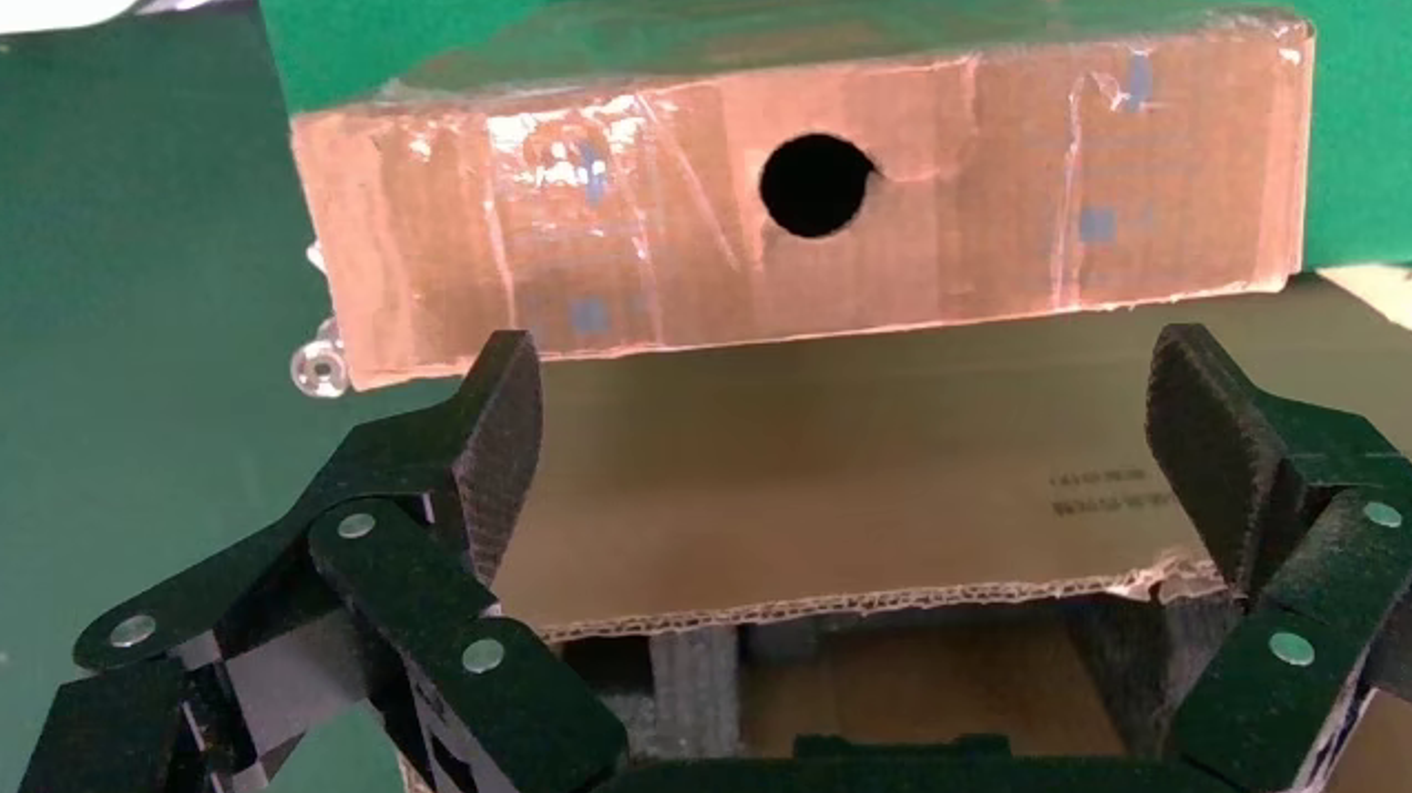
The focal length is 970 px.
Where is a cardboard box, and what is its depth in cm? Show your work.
Pixel: (947, 147)
Edge pixels: (314, 212), (1309, 103)
Span in the image = √((1309 − 314)² + (212 − 103)²) = 1001 px
Actual span ≈ 18.1 cm
Depth = focal length × actual span ÷ span in the image = 970 × 18.1 ÷ 1001 = 17.5 cm
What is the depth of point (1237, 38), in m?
0.166
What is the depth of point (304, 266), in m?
0.429
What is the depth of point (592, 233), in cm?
17.8
